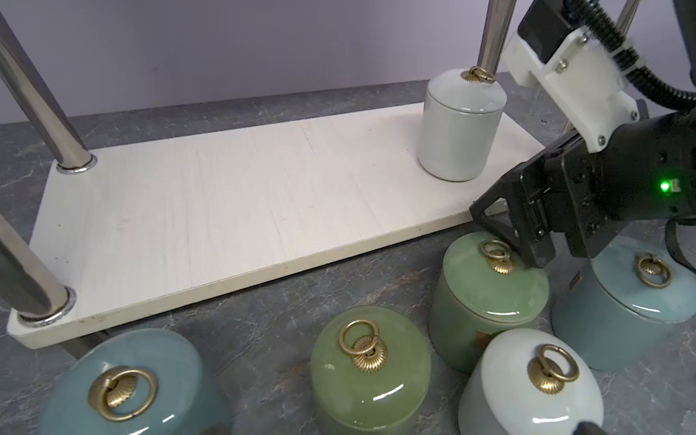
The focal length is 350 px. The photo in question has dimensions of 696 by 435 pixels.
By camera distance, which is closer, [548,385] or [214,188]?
[548,385]

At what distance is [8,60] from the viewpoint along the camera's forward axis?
0.986ft

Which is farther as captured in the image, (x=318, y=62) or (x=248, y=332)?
(x=318, y=62)

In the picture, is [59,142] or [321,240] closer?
[321,240]

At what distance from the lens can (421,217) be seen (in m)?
0.316

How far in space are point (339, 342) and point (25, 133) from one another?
547 millimetres

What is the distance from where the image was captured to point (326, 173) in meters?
0.360

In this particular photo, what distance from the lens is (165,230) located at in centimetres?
30.5

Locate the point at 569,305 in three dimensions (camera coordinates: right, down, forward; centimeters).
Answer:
(19.6, 7.3, 27.9)

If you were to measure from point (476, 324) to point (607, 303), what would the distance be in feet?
0.358

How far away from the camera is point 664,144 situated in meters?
0.154

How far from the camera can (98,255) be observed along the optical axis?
28.6 centimetres

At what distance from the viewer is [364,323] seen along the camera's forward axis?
0.694 ft

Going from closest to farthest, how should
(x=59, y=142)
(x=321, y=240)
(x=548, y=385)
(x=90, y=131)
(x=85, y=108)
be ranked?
(x=548, y=385), (x=321, y=240), (x=59, y=142), (x=90, y=131), (x=85, y=108)

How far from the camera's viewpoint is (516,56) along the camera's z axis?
21.8 centimetres

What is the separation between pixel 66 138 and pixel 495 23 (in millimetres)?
413

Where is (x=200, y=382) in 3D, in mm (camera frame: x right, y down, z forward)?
(-83, 90, 206)

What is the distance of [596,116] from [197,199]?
313 mm

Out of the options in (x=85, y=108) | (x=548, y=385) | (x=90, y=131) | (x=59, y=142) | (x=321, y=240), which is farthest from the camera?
(x=85, y=108)

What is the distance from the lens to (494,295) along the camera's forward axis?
0.740ft

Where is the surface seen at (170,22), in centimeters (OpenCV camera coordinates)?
(-24.4, -25.3, 54.8)

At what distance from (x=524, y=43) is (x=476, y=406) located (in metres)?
0.219

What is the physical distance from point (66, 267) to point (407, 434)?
269mm
